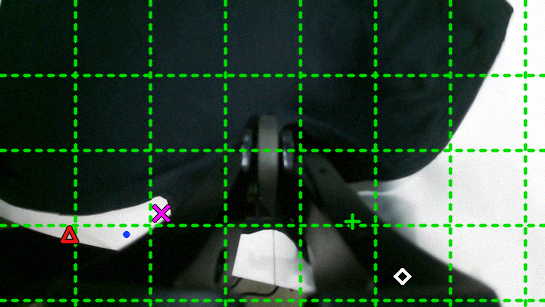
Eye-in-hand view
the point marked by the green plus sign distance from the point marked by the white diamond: 0.7 inches.
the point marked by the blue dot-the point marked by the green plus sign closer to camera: The point marked by the green plus sign.
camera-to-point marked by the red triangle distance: 12.7 inches.
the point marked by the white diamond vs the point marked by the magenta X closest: The point marked by the white diamond.
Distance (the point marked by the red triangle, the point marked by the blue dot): 4.4 inches.
